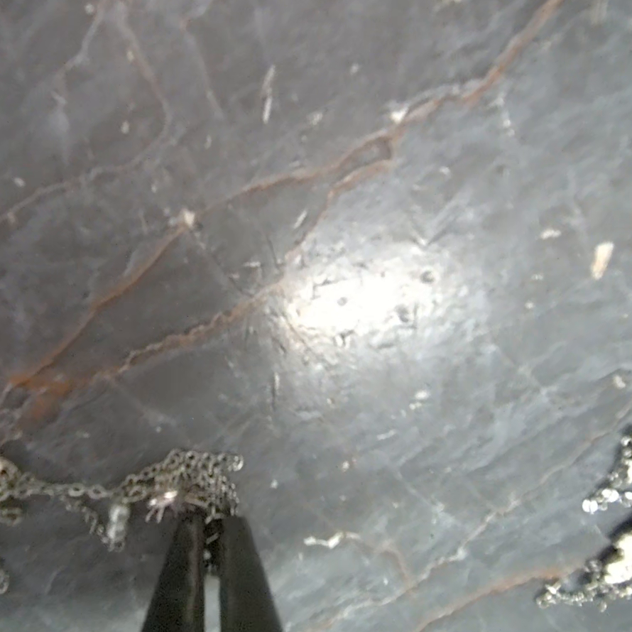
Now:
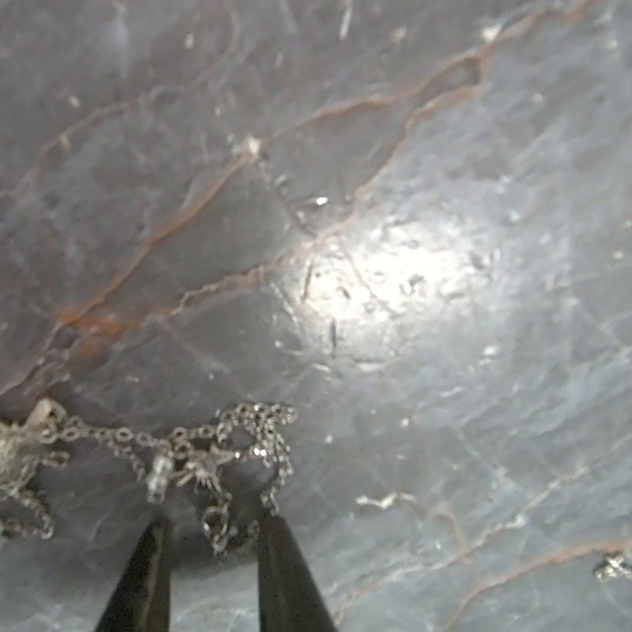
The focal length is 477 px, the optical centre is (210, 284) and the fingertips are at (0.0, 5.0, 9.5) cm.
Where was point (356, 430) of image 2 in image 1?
[300, 474]
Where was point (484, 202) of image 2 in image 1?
[404, 262]
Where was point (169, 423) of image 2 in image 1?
[119, 474]
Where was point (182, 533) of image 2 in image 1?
[136, 581]
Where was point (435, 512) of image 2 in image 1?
[380, 549]
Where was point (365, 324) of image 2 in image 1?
[302, 375]
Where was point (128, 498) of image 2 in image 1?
[82, 550]
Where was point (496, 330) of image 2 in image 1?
[424, 376]
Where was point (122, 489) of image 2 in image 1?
[75, 541]
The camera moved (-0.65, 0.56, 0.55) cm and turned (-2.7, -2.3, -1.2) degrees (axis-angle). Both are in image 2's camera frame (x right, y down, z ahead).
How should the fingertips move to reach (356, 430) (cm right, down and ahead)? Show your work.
In image 1: (300, 474)
Lens distortion: small
Corrected for the turn = (300, 474) rotated by (2.7, 2.3, 1.2) degrees = (314, 452)
Parallax in x = 314 − 356 = -42 px
Pixels from centre = 314 − 210 = 104 px
Depth = (focal length × move right − pixels from centre × move ahead) / parallax = (477 × (-0.65) − 104 × 0.55) / (-42) = (-310.05 − 57.2) / (-42) = -367.25 / (-42) = 8.7 cm
Right of the camera ≈ 2.7 cm
Down from the camera ≈ 2.5 cm
Offset = (right, down, depth) − fingertips = (2.7, 2.5, 8.7) − (0.0, 5.0, 9.5) = (2.7, -2.5, -0.8) cm
Between the fingers? no
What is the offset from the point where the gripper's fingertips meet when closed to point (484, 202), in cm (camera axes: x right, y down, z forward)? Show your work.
In image 1: (404, 262)
Lens distortion: small
Corrected for the turn = (404, 262) rotated by (2.7, 2.3, 1.2) degrees = (428, 243)
Parallax in x = 428 − 484 = -56 px
Pixels from centre = 428 − 210 = 218 px
Depth = (focal length × move right − pixels from centre × move ahead) / parallax = (477 × (-0.65) − 218 × 0.55) / (-56) = (-310.05 − 119.9) / (-56) = -429.95 / (-56) = 7.7 cm
Right of the camera = (x − centre x) × depth / focal length = (484 − 210) × 7.7 / 477 = 4.4 cm
Down from the camera = (y − centre y) × depth / focal length = (202 − 284) × 7.7 / 477 = -1.3 cm
Offset = (right, down, depth) − fingertips = (4.4, -1.3, 7.7) − (0.0, 5.0, 9.5) = (4.4, -6.3, -1.8) cm
Between the fingers? no
